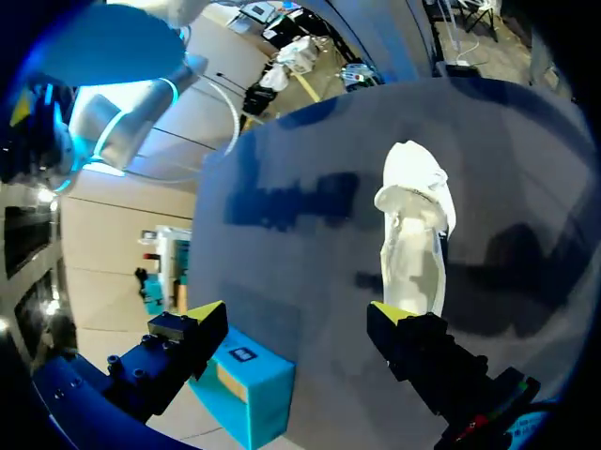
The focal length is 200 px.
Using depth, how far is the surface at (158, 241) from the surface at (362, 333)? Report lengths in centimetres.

approximately 182.2 centimetres

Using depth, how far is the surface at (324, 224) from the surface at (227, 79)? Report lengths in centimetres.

approximately 239.9 centimetres

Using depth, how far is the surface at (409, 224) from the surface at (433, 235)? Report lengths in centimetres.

approximately 3.1 centimetres

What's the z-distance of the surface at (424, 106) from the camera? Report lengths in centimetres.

approximately 26.7 centimetres

